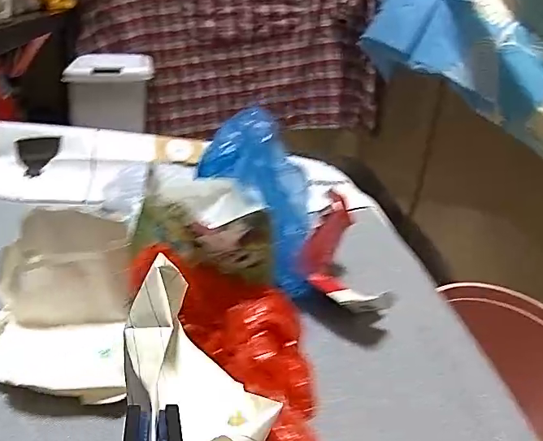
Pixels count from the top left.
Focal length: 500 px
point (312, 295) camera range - 38.5 cm.
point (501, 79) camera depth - 70.2 cm.
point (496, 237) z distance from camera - 81.5 cm.
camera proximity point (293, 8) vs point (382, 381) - Point (382, 381).
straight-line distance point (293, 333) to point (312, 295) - 12.7 cm.
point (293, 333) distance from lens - 25.9 cm.
